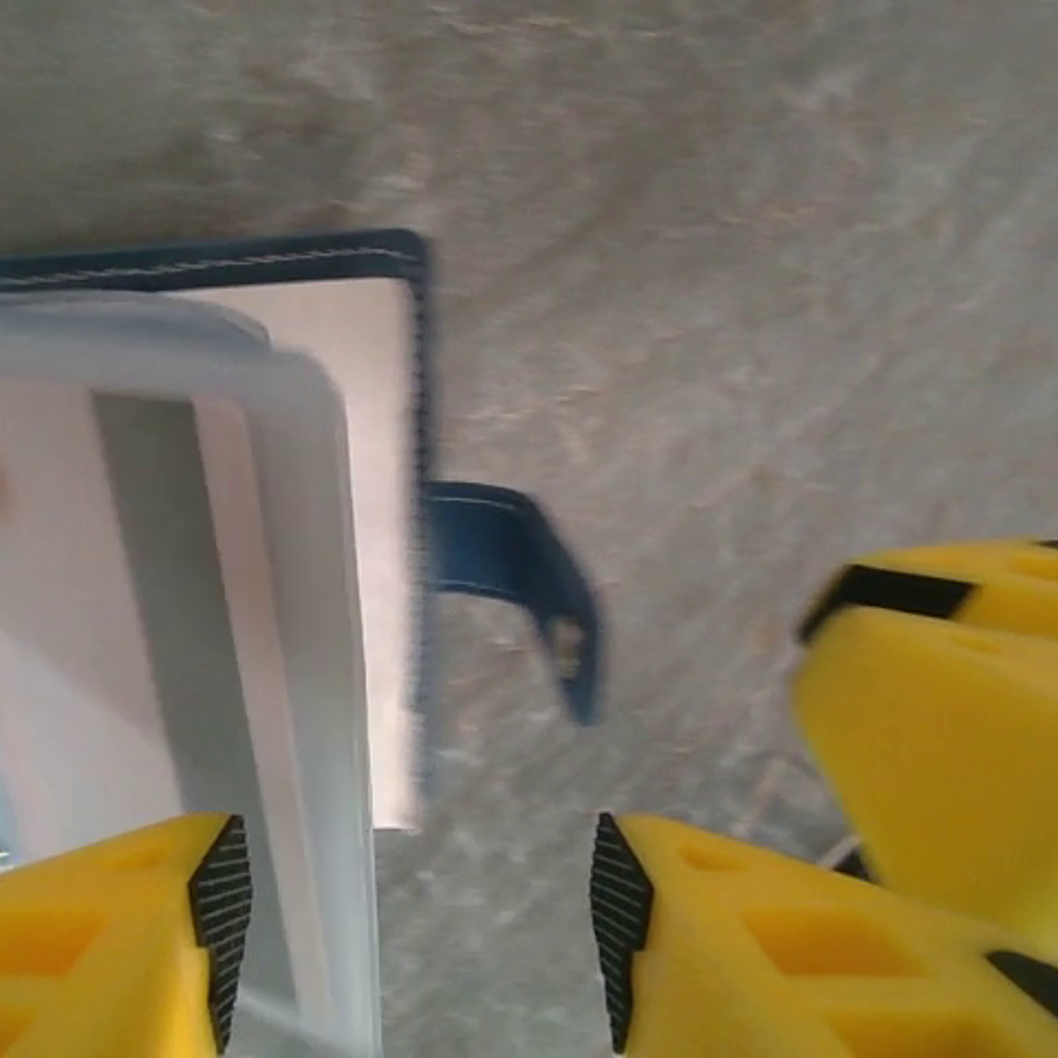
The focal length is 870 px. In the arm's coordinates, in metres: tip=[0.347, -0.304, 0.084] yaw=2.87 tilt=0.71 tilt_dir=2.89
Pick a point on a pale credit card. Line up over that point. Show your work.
Pale credit card: pixel (25, 598)
Where the gripper would land: (164, 625)
Error right in the picture ≈ -0.019 m
Error up in the picture ≈ 0.011 m
Picture right, in the arm's axes = (cos(yaw), sin(yaw)) = (cos(2.87), sin(2.87)) = (-0.963, 0.268)
Picture up, in the arm's axes = (-sin(yaw), cos(yaw)) = (-0.268, -0.963)
Move = error right * picture right + error up * picture up = -0.019 * (-0.963, 0.268) + 0.011 * (-0.268, -0.963) = (0.015, -0.016) m
New position = tip + move = (0.347, -0.304) + (0.015, -0.016) = (0.362, -0.320) m
Distance to move = sqrt(0.015^2 + (-0.016)^2) = 0.022 m
Lined up before the move (within 0.02 m)? 0.022 >= 0.02, so no
